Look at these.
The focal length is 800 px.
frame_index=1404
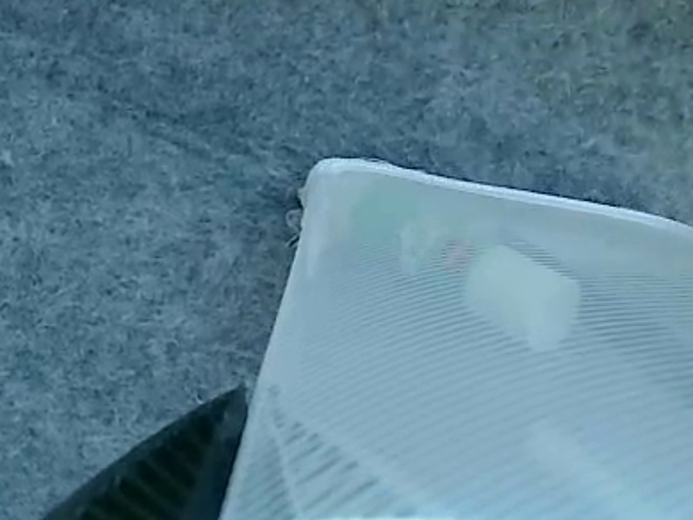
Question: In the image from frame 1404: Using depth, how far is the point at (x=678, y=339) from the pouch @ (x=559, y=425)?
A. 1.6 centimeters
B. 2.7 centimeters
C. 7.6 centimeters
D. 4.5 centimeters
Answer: D. 4.5 centimeters

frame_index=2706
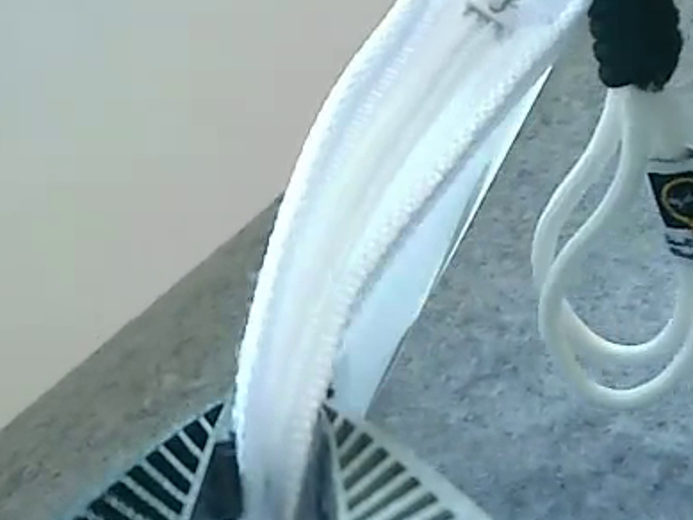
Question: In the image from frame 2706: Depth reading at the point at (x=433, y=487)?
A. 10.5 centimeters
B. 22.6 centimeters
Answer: A. 10.5 centimeters

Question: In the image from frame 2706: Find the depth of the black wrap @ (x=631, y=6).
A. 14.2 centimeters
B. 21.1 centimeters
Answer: A. 14.2 centimeters

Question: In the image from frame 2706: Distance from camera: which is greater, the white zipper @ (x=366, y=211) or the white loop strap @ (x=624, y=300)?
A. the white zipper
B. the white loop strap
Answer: B. the white loop strap

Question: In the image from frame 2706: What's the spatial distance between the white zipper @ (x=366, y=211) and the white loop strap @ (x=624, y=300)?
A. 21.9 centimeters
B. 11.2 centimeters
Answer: A. 21.9 centimeters

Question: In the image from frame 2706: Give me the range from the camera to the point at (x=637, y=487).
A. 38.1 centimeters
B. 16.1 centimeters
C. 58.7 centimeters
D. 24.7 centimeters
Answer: D. 24.7 centimeters

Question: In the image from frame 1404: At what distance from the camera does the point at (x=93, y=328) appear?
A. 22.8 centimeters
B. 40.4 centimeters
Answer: A. 22.8 centimeters

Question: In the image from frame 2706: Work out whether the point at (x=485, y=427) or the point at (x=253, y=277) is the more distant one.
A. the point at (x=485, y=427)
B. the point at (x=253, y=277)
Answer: B. the point at (x=253, y=277)

